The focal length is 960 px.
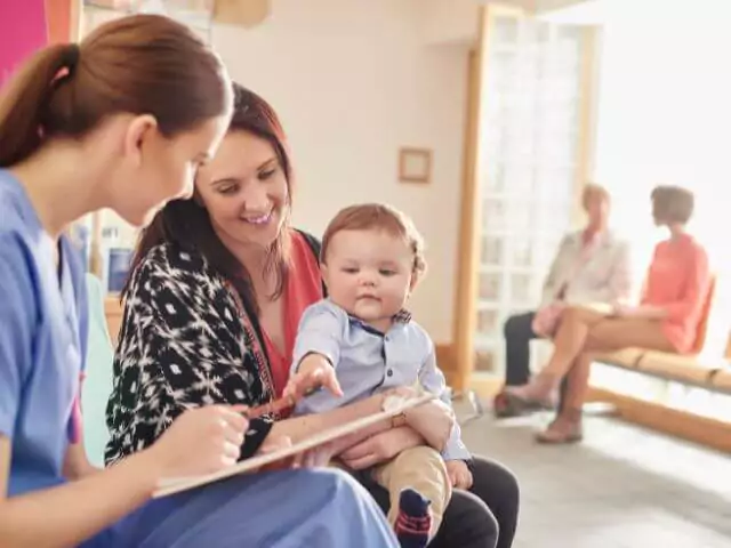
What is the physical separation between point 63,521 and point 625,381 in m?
4.71

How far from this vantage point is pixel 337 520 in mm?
949

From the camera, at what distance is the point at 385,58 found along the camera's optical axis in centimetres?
583

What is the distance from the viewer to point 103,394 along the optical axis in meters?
1.80

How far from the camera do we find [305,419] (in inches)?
50.8

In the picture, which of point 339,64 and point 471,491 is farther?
point 339,64

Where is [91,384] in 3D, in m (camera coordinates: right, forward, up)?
(-0.51, 1.80, -0.21)

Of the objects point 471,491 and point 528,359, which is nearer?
point 471,491

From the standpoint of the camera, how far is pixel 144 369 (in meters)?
1.21

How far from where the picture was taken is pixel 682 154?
17.3ft

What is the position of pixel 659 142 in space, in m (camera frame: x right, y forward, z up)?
(1.65, 5.41, 0.74)

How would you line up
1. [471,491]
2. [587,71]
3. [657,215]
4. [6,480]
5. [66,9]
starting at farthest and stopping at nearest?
[587,71]
[657,215]
[66,9]
[471,491]
[6,480]

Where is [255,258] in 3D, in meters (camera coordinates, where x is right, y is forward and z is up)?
(-0.17, 1.47, 0.02)

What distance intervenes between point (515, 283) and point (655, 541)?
99.8 inches

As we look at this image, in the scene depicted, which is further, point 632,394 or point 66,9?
point 632,394

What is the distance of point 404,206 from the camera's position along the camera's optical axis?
19.4 feet

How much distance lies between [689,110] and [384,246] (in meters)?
4.23

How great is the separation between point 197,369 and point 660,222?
12.0ft

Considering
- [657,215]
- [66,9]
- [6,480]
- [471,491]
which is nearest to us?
[6,480]

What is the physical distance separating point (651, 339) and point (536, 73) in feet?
5.55

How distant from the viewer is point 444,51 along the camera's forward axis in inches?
234

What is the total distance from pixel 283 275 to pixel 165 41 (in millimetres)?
629

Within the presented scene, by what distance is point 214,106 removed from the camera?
3.26ft
